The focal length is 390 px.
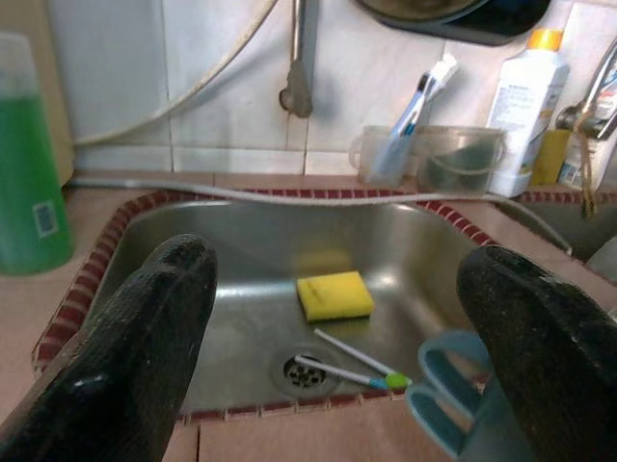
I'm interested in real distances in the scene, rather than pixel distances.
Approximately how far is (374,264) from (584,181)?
38.9 cm

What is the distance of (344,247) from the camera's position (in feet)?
1.845

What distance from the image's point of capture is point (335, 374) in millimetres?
451

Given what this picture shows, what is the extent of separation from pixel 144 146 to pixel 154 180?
7.6 centimetres

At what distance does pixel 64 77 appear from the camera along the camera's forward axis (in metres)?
0.467

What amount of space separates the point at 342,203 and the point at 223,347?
239mm

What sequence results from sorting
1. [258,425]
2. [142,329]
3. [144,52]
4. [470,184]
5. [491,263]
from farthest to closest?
[470,184] > [144,52] > [258,425] > [491,263] > [142,329]

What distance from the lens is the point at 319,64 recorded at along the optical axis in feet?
1.731

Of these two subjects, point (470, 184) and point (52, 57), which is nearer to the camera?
point (52, 57)

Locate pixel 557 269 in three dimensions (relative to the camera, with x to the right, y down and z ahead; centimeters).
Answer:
(25.5, 4.2, 39.7)

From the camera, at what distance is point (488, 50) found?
0.573 metres

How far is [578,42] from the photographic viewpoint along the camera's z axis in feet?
1.970

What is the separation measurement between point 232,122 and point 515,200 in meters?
0.443

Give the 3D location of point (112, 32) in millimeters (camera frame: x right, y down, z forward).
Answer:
(-236, -234, 459)

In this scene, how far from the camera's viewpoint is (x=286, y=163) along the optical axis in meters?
0.580

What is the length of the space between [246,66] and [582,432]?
52.6 cm

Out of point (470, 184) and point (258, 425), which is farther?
point (470, 184)

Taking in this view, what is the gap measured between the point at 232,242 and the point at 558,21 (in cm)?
58.2

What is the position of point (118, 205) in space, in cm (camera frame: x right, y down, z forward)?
(-21.6, -2.6, 43.3)

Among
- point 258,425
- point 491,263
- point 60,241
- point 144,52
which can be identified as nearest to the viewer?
point 491,263

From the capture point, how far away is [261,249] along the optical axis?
0.534 metres

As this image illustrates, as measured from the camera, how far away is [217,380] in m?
0.431

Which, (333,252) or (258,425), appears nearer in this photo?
(258,425)
